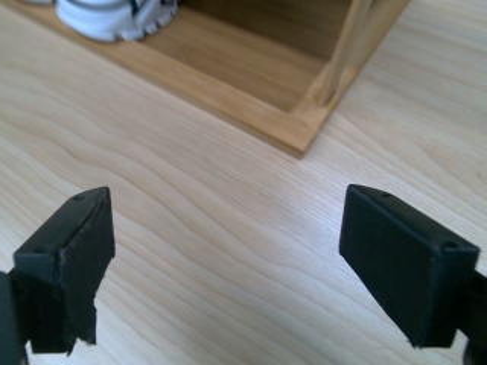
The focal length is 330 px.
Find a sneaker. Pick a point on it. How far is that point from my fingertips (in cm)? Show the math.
Where the fingertips would meet: at (226, 201), depth ≈ 11.2 cm
Sneaker: at (110, 20), depth ≈ 23.8 cm
Forward = object depth - fingertip depth = 23.8 - 11.2 = 12.6 cm
Right of the fingertips ≈ -7.4 cm
Down from the fingertips ≈ -12.4 cm
Distance = √(forward² + right² + down²) = √(12.6² + (-7.4)² + (-12.4)²) = 19.2 cm
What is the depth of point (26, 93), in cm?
24.7
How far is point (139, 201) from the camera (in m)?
0.198
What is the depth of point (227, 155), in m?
0.208
